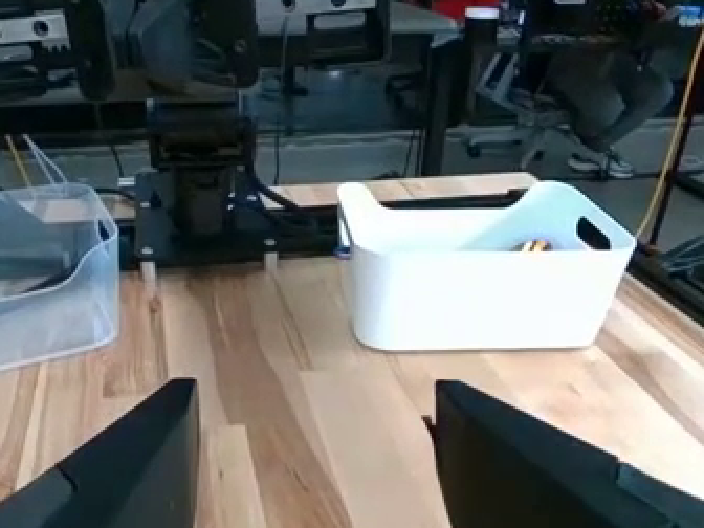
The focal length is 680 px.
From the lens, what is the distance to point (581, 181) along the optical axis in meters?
3.401

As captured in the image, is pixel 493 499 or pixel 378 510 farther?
pixel 378 510

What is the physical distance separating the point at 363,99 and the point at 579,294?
11.242ft

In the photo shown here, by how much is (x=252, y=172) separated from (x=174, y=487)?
55.6 centimetres

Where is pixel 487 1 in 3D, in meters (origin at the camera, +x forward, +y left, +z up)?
(2.428, -0.450, 0.897)

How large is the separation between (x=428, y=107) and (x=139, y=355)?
246.4 centimetres

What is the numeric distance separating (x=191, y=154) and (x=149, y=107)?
5.3cm

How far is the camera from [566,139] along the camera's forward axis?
3.589 metres

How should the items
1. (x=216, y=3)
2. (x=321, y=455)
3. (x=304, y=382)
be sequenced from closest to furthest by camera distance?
(x=216, y=3)
(x=321, y=455)
(x=304, y=382)

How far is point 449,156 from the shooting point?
343.8cm

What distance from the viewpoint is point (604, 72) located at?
317.6 cm

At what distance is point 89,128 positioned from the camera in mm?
902

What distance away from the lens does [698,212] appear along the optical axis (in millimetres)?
3129

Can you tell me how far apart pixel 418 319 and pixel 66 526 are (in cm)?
42.7

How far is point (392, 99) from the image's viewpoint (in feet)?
12.371

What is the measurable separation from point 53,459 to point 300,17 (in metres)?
0.275

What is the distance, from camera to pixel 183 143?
1.805ft

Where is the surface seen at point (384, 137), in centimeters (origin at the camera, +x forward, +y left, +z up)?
(379.5, -16.2, 69.0)

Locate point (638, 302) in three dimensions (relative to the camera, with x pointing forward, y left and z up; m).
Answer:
(0.585, -0.229, -0.032)

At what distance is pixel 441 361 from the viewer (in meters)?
0.488

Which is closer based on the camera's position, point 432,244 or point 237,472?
point 237,472

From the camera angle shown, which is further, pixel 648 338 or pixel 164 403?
pixel 648 338

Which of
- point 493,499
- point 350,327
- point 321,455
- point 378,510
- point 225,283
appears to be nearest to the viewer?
point 493,499
